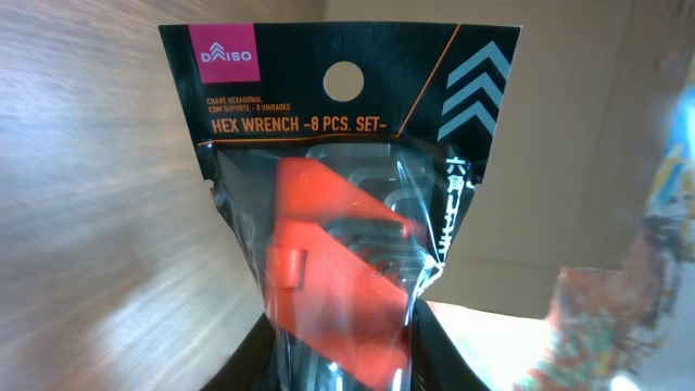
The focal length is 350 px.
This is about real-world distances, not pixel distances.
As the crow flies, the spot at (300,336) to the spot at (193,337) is 442 mm.
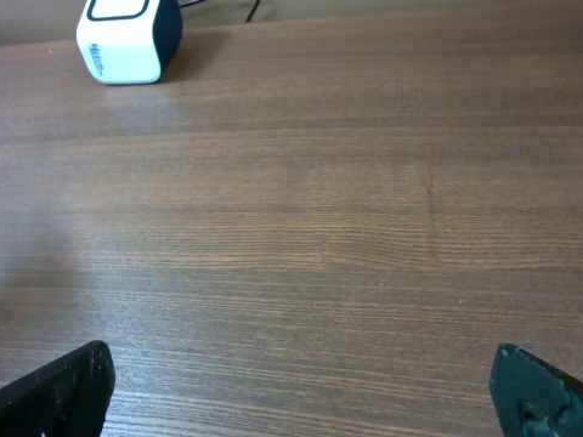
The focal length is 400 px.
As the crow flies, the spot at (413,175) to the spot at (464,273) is 92 mm.
